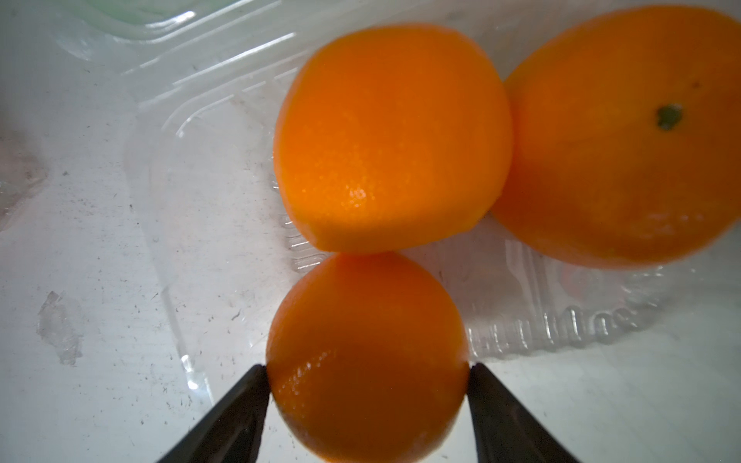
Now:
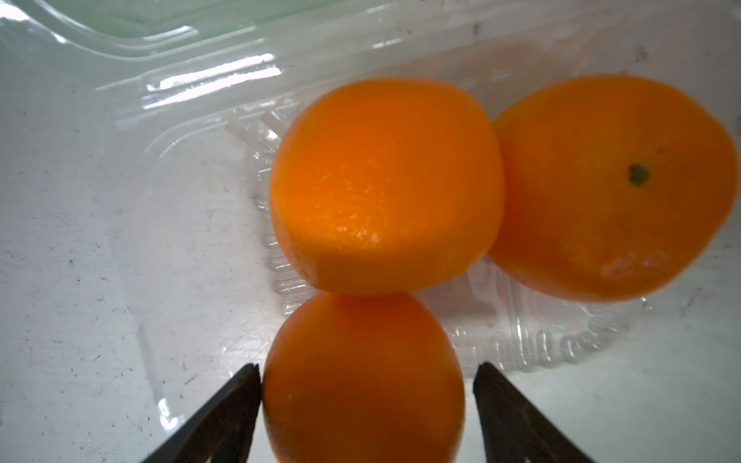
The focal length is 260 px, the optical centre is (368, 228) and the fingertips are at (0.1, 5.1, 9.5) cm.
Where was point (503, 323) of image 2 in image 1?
[526, 299]
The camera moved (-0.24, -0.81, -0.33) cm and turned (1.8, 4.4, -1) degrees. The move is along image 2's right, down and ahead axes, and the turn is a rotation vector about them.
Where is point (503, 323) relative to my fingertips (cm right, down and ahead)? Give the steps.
Match in image 1: (526, 299)
Lens distortion: small, but non-square pixels can throw off triangulation
Estimated depth ≈ 13.6 cm
Right of the camera ≈ 7.1 cm
Down from the camera ≈ 4.6 cm
From the fingertips = (right, down, depth) - fingertips = (7.1, 4.6, 13.6) - (0.1, 5.1, 9.5) = (7.0, -0.5, 4.1) cm
Between the fingers? no
